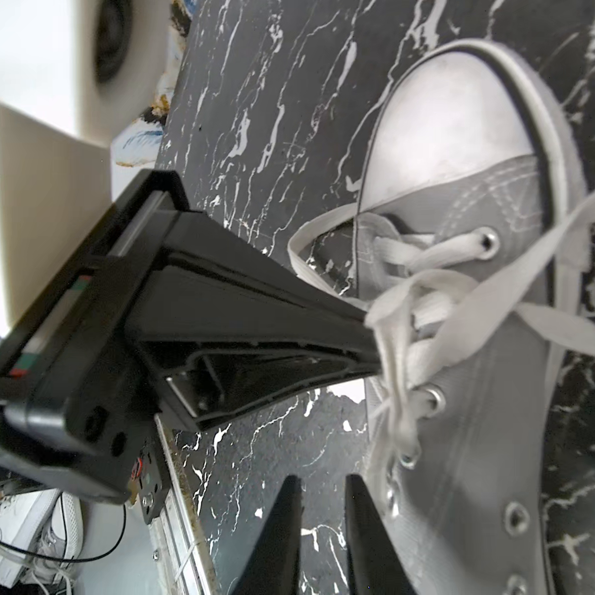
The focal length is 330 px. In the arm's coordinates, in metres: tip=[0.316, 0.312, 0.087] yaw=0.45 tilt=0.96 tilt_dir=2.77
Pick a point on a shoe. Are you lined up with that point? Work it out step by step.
Shoe: pixel (475, 213)
Going straight down, the gripper lands at: (373, 482)
Gap right in the image ≈ 0.032 m
Gap up in the image ≈ 0.079 m
Image right, in the arm's axes = (cos(yaw), sin(yaw)) = (cos(0.45), sin(0.45)) = (0.900, 0.435)
Image up, in the arm's axes = (-sin(yaw), cos(yaw)) = (-0.435, 0.900)
Move = gap right × image right + gap up × image up = 0.032 × (0.900, 0.435) + 0.079 × (-0.435, 0.900) = (-0.006, 0.085) m
New position = tip + move = (0.316, 0.312) + (-0.006, 0.085) = (0.310, 0.397) m
Distance to move = √((-0.006)² + 0.085²) = 0.085 m
Lined up (within 0.02 m)? 0.085 ≥ 0.02, so no
